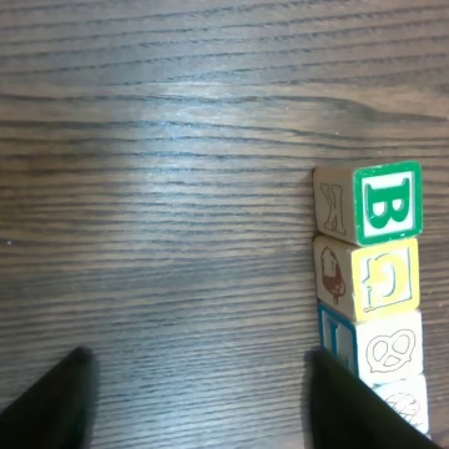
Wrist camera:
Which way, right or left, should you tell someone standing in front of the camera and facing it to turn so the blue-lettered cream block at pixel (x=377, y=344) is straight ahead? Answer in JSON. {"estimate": "left"}
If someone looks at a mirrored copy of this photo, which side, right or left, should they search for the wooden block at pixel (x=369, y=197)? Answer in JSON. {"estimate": "left"}
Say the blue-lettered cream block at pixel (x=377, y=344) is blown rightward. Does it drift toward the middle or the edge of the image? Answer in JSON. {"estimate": "the edge"}
